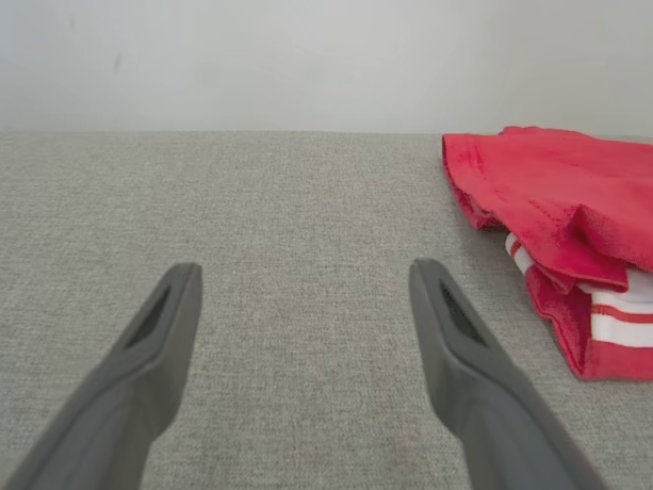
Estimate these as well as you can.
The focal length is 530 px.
Operator: Which has the lower depth value, the surface at [291, 197] or the surface at [119, 114]?
[A] the surface at [291, 197]
[B] the surface at [119, 114]
Robot: A
Operator: which one closer to camera, the surface at [557, 100] or the surface at [182, 243]?
[A] the surface at [557, 100]
[B] the surface at [182, 243]
Robot: B
Operator: Depth reading at the surface at [86, 421]?
[A] 7 centimetres
[B] 2 centimetres
[C] 5 centimetres
[D] 3 centimetres
Robot: A
Operator: Tell me the distance from the camera to the surface at [522, 295].
[A] 9 centimetres
[B] 14 centimetres
[C] 22 centimetres
[D] 6 centimetres
Robot: C
Operator: How far apart, point to point, are the surface at [182, 243] and the surface at [86, 421]?
[A] 17 centimetres
[B] 11 centimetres
Robot: A
Operator: Tell me how far into the scene the surface at [386, 90] sits, measured from the camera.
[A] 81 centimetres
[B] 30 centimetres
[C] 49 centimetres
[D] 135 centimetres
Robot: C
Operator: what's the real distance the surface at [557, 100] to the surface at [291, 197]
[A] 68 centimetres
[B] 35 centimetres
[C] 133 centimetres
Robot: B
